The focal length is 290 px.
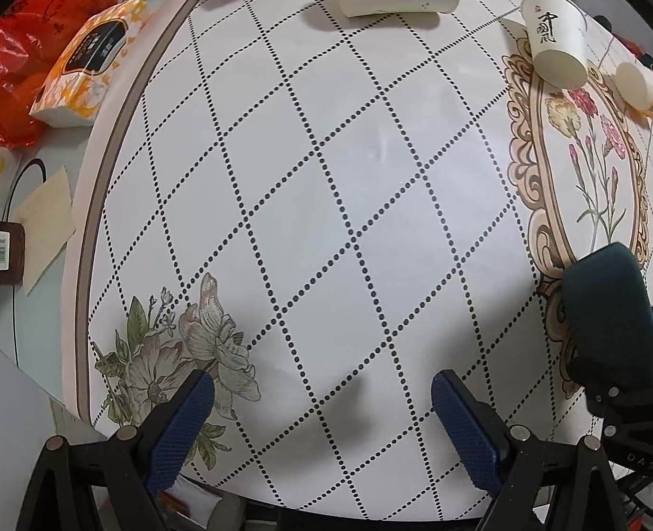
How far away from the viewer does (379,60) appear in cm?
17.6

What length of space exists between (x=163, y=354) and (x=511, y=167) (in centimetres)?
28.2

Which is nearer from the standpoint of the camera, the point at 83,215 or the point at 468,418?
the point at 468,418

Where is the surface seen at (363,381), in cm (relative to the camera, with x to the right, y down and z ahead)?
(2.3, 7.1, 16.9)

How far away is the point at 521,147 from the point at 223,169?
0.214 m

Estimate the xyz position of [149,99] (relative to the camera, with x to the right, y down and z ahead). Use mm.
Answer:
(-148, -145, 185)

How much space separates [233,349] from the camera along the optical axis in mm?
174

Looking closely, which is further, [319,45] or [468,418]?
[319,45]

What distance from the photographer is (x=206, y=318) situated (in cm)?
17.6

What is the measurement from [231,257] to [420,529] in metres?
0.266

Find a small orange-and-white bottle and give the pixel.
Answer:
(645, 90)

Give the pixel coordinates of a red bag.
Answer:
[16,62]

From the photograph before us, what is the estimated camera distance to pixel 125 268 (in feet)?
0.596

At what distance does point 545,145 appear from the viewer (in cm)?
16.8

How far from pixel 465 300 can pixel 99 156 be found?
310 millimetres

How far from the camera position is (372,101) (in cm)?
17.5

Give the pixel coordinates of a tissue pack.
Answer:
(86,64)

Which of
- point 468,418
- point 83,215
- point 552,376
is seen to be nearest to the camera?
point 468,418

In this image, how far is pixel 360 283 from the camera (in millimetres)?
172

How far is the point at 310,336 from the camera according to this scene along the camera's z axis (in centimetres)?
17.2
